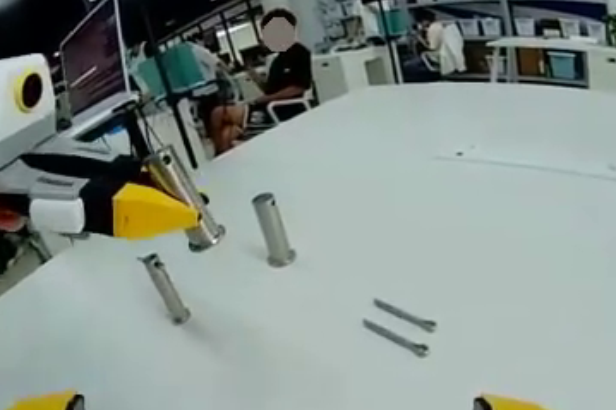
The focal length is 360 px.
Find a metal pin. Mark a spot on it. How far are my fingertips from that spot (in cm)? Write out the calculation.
Where the fingertips would meet: at (270, 407), depth ~ 12.5 cm
Metal pin: at (280, 254), depth ~ 32.2 cm
Ahead = object depth - fingertip depth = 32.2 - 12.5 = 19.7 cm
Right of the fingertips ~ 1.4 cm
Down from the fingertips ~ -5.0 cm
Distance = sqrt(ahead**2 + right**2 + down**2) = sqrt(19.7**2 + 1.4**2 + (-5.0)**2) = 20.4 cm
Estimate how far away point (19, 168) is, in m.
0.18
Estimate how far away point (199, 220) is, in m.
0.20
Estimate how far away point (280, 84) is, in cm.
228.3
